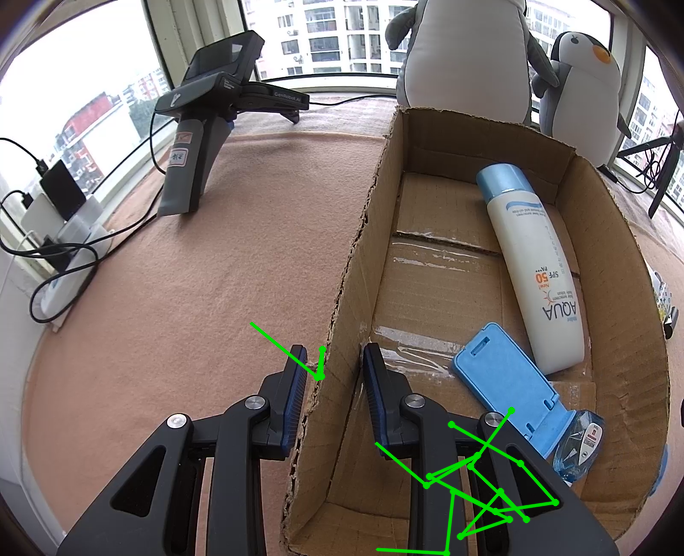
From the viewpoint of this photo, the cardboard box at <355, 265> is 94 millimeters away.
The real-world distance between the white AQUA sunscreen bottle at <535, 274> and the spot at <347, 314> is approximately 112 millimeters.
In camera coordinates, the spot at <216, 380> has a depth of 133 millimeters.
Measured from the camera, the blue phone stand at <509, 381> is 105 millimeters away.
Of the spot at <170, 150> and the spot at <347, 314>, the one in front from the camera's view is the spot at <347, 314>.
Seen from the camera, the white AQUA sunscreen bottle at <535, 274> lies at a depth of 118 millimeters.
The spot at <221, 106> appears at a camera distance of 193 millimeters.
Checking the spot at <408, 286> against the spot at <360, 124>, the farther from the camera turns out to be the spot at <360, 124>.
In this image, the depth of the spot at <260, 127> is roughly 305 millimeters.
